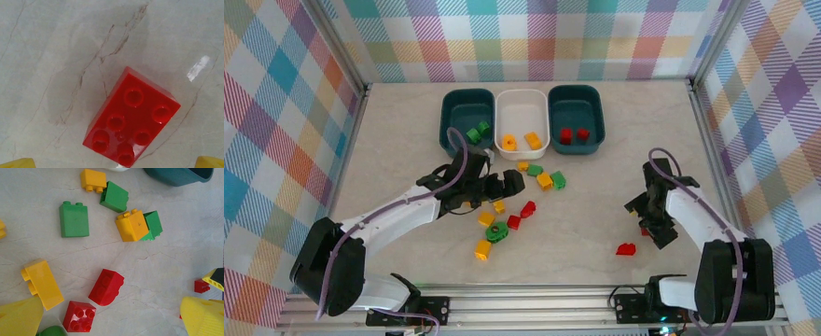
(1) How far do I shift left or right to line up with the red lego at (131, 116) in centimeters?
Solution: right 0.8 centimeters
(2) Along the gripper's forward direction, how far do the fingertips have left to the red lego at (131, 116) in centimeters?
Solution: 0.9 centimeters
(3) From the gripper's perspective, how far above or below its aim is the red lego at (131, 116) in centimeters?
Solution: up 2.6 centimeters
